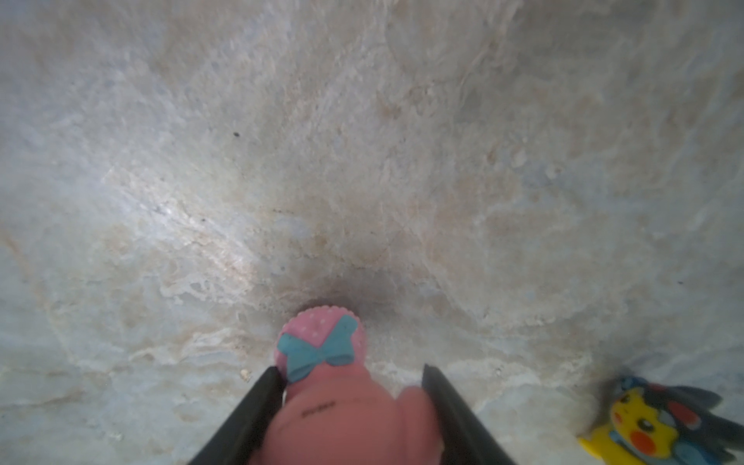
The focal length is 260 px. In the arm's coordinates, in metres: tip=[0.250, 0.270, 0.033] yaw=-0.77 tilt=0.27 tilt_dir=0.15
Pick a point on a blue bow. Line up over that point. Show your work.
Blue bow: pixel (322, 353)
Where the gripper would land: (349, 343)
Offset right in the image ≈ -0.012 m
Offset up in the image ≈ 0.015 m (measured parallel to the ground, though from here the point appears below the landing spot)
Image right, in the arm's axes = (cos(yaw), sin(yaw)) = (cos(-0.77), sin(-0.77)) = (0.718, -0.696)
Image up, in the arm's axes = (-sin(yaw), cos(yaw)) = (0.696, 0.718)
Move = offset right × image right + offset up × image up = -0.012 × (0.718, -0.696) + 0.015 × (0.696, 0.718) = (0.002, 0.019) m
New position = tip + move = (0.250, 0.270) + (0.002, 0.019) = (0.252, 0.289) m
Distance to move = √(0.002² + 0.019²) = 0.019 m
Lined up before moving (within 0.02 m)? 0.019 < 0.02, so yes
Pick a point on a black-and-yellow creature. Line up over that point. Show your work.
Black-and-yellow creature: pixel (644, 426)
Where the gripper would land: (349, 343)
Offset right in the image ≈ 0.140 m
Offset up in the image ≈ -0.042 m
Image right, in the arm's axes = (cos(yaw), sin(yaw)) = (cos(-0.77), sin(-0.77)) = (0.718, -0.696)
Image up, in the arm's axes = (-sin(yaw), cos(yaw)) = (0.696, 0.718)
Move = offset right × image right + offset up × image up = 0.140 × (0.718, -0.696) + (-0.042) × (0.696, 0.718) = (0.071, -0.128) m
New position = tip + move = (0.250, 0.270) + (0.071, -0.128) = (0.321, 0.142) m
Distance to move = √(0.071² + (-0.128)²) = 0.146 m
Lined up before moving (within 0.02 m)? 0.146 ≥ 0.02, so no
